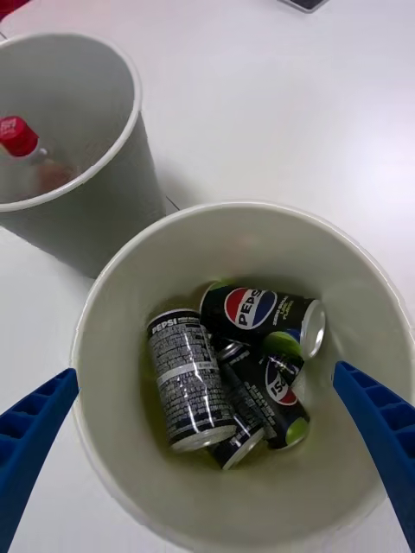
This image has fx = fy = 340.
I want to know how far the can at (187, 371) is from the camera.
26.7 centimetres
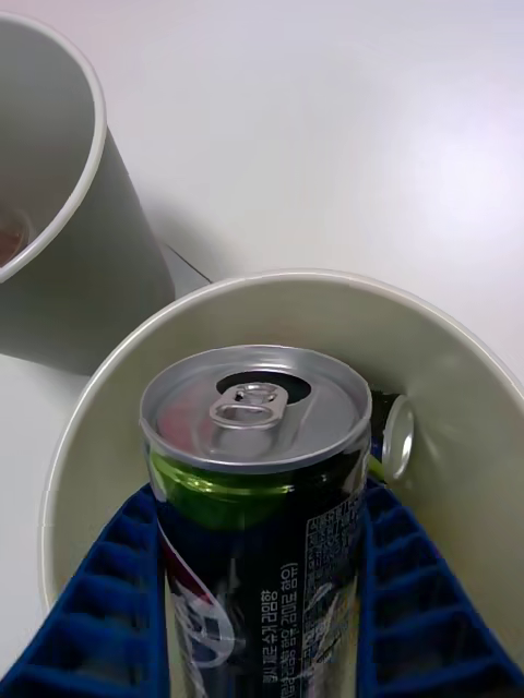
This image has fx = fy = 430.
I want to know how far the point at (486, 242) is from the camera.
42.8 centimetres
